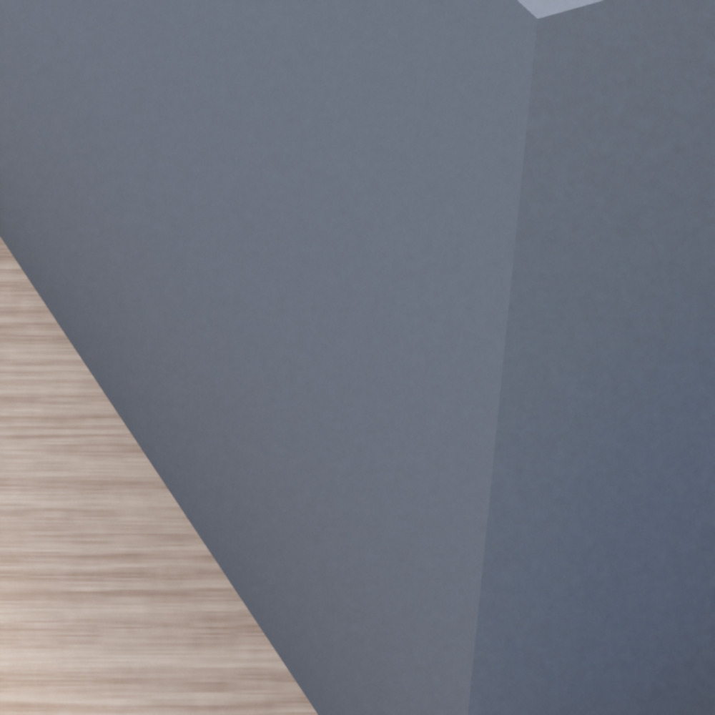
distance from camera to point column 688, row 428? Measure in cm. 37.9
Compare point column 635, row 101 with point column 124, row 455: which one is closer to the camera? point column 635, row 101
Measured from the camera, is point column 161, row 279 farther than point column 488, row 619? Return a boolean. true
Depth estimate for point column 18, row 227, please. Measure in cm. 58.8
